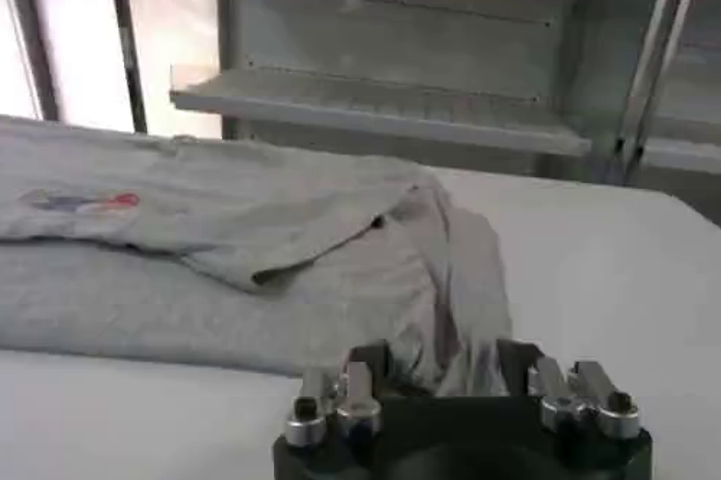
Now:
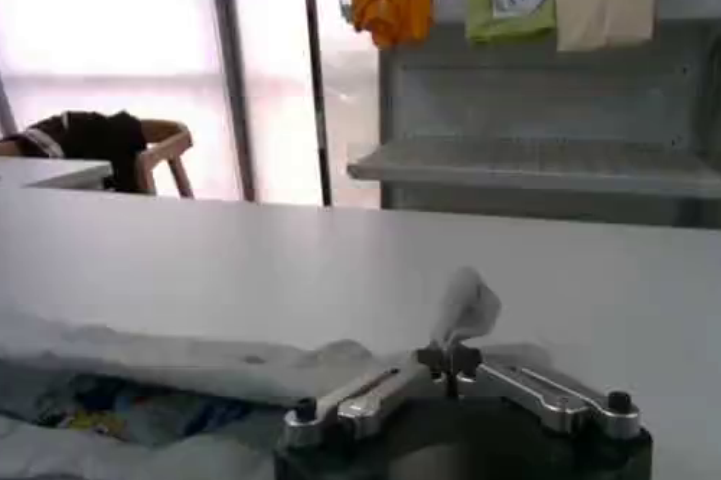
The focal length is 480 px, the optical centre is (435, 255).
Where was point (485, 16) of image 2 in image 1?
out of view
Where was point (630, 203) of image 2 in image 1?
[490, 159]
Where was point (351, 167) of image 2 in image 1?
[177, 94]
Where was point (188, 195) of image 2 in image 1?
out of view
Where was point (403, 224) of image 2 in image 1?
[209, 157]
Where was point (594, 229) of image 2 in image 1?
[443, 175]
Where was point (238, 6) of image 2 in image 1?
out of view
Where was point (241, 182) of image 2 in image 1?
[37, 105]
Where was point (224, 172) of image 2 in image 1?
[10, 90]
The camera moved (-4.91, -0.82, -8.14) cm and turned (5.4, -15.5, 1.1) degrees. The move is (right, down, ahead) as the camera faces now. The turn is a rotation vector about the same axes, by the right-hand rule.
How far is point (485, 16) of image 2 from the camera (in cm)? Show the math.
Match in image 1: out of view, so can't triangulate
Depth by eye: about 100.8 cm
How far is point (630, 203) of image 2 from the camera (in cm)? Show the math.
Match in image 1: (490, 159)
Lens distortion: small
Corrected for the turn = (490, 159) rotated by (-5.4, 15.5, -1.1) degrees = (626, 198)
Shift in y = 198 - 203 = -5 px, too small to triangulate
Depth by eye: about 139.9 cm
